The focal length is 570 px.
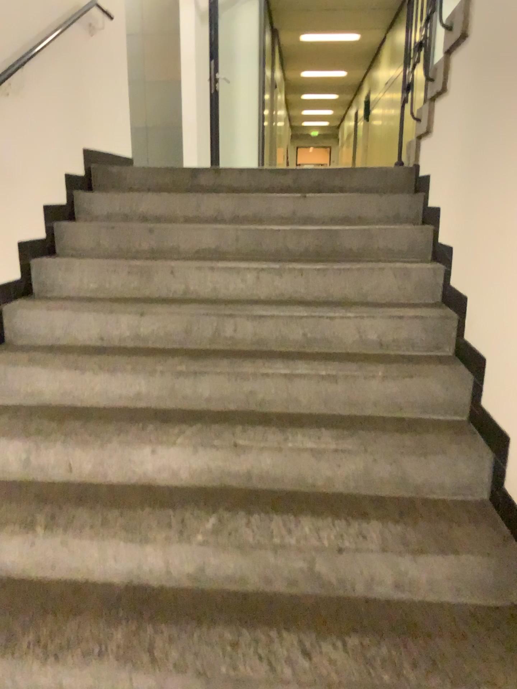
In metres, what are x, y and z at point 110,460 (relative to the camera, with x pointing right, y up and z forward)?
(-0.49, -0.41, 1.90)

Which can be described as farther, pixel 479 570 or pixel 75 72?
pixel 75 72

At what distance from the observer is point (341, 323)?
2426 mm

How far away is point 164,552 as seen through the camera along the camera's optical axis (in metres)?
1.66

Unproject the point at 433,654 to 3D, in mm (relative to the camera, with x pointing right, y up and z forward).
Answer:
(443, -798, 1430)

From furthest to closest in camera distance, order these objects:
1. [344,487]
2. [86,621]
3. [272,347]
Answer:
[272,347] > [344,487] > [86,621]

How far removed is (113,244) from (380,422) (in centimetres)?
168

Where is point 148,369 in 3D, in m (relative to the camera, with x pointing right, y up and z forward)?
(-0.44, -0.13, 2.29)

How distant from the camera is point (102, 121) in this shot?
3.67m

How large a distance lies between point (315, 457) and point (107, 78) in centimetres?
303

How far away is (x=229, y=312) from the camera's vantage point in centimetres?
256

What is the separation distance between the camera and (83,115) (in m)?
3.31

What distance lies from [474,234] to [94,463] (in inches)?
62.7

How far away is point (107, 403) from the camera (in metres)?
2.11

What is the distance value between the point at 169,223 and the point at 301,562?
1.93m

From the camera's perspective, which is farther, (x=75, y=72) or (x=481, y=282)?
(x=75, y=72)

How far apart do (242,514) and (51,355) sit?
3.78 feet

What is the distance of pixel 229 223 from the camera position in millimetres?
2986

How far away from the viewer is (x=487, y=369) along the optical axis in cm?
196

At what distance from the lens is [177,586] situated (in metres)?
1.67

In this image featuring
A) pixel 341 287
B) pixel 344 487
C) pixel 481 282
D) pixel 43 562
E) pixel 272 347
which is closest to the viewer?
pixel 43 562

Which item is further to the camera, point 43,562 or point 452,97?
point 452,97

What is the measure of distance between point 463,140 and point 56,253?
1.99 m
